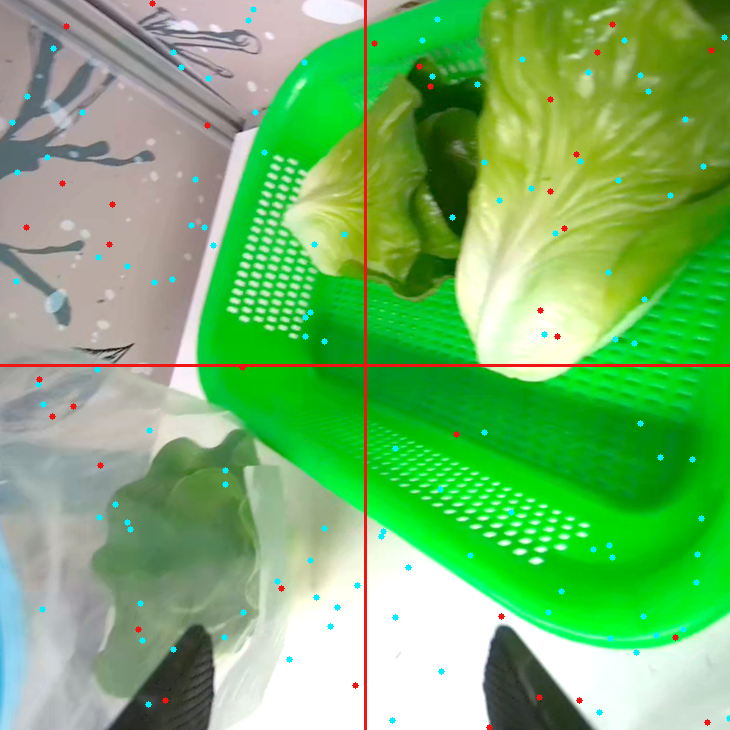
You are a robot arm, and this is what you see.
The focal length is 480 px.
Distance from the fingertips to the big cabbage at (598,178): 16.7 cm.
